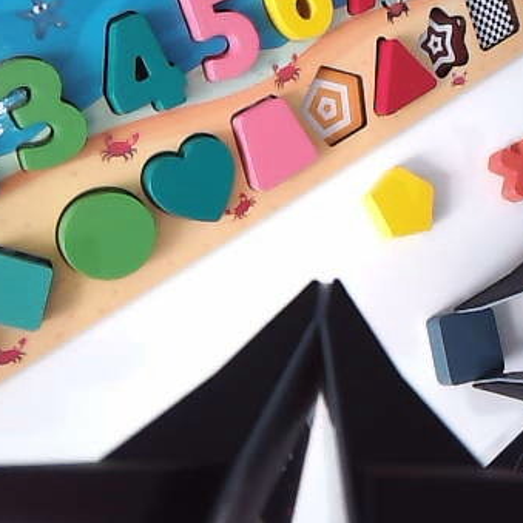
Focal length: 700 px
I need to move sideways to line up with the yellow pentagon seen at x=401, y=198, and the move is 1.7cm to the right.
Along the gripper's pointing direction, the yellow pentagon seen at x=401, y=198 lies ahead of the fingertips by 18.5cm.
